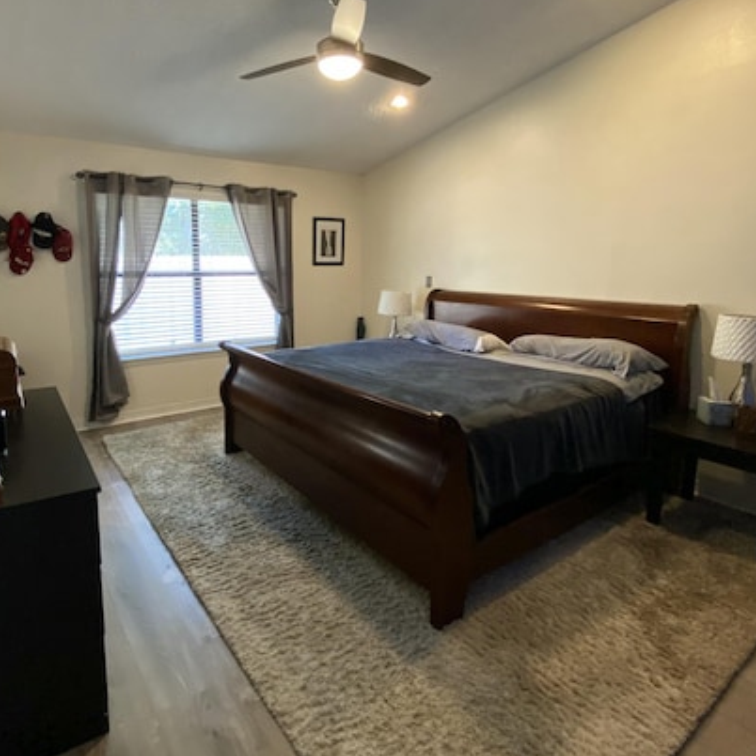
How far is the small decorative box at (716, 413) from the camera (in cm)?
273.0
